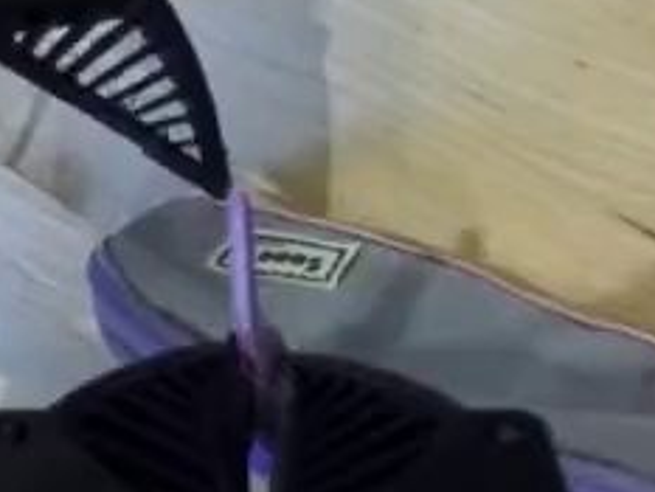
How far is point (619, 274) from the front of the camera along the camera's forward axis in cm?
31.2

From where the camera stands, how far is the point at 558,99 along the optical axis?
321 millimetres

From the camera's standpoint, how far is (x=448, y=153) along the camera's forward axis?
1.081 ft

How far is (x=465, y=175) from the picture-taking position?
327 mm

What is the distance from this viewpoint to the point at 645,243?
31.0cm

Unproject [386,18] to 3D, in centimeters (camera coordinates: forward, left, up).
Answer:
(33.9, -1.8, 7.4)

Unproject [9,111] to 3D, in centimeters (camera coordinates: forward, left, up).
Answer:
(37.9, 11.9, 5.1)

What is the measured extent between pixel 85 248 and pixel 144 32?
0.13 m

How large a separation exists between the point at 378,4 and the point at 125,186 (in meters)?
0.11

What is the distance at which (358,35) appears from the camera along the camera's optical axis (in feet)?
1.12

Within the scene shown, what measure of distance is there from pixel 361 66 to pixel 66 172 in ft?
0.38

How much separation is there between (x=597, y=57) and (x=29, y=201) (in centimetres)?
20.3

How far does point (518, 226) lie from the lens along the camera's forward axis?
0.32 m

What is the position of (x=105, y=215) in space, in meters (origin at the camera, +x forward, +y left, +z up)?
(0.365, 0.080, 0.011)

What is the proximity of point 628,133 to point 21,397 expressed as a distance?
22.7cm

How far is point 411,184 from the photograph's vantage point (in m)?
0.33

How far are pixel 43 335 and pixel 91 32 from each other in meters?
0.14

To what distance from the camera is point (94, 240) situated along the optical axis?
0.36m
